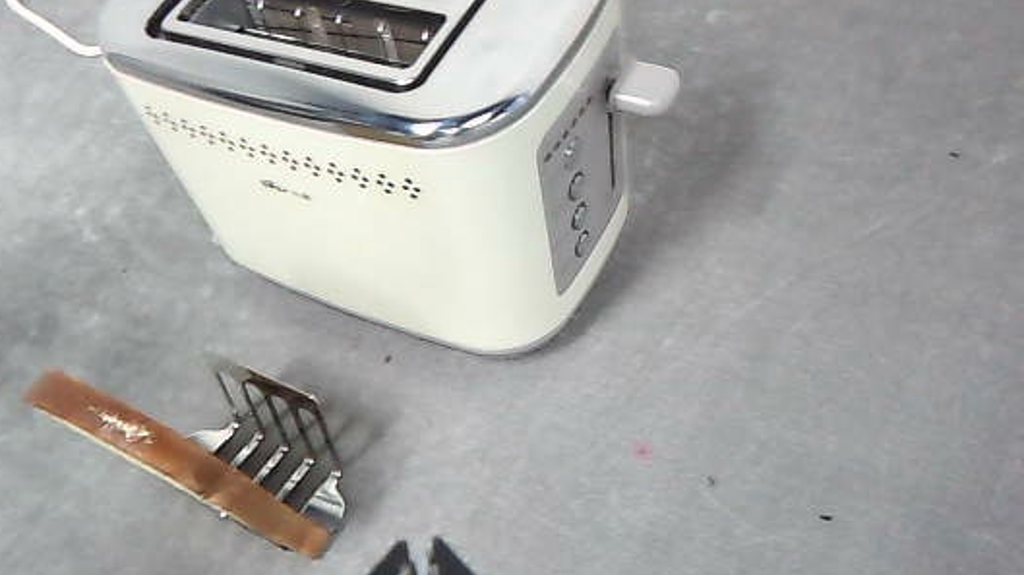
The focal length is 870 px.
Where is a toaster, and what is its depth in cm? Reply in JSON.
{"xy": [405, 136], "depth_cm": 35.4}
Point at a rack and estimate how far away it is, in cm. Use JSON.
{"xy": [279, 448], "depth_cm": 49.4}
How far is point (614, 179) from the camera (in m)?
0.461
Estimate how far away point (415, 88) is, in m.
0.361
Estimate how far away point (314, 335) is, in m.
0.537
